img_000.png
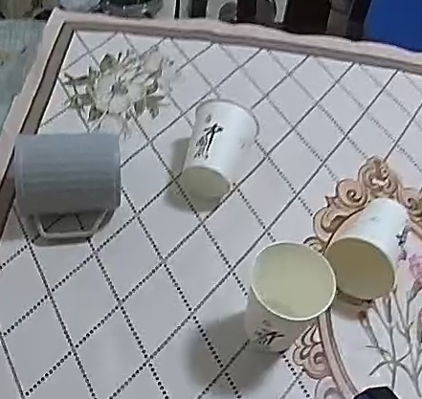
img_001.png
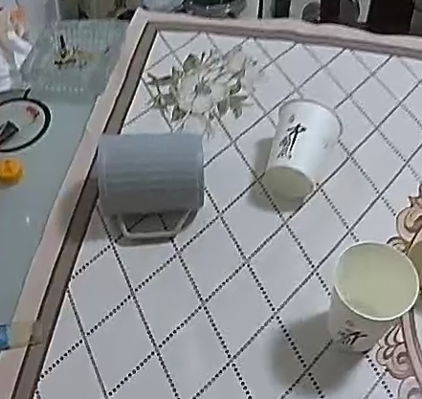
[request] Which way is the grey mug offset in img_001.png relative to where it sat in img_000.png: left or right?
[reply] right
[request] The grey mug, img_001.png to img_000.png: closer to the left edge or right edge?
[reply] left edge
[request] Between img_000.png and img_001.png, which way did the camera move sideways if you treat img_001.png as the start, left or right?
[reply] right
